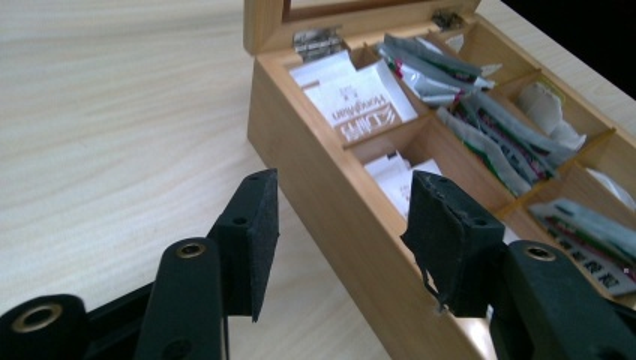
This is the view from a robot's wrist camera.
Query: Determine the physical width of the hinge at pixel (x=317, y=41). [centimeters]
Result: 1.8cm.
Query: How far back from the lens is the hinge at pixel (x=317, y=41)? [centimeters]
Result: 21.2cm.
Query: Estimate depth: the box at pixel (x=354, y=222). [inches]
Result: 6.6in.
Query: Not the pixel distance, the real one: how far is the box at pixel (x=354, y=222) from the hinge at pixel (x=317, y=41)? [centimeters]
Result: 12.3cm.
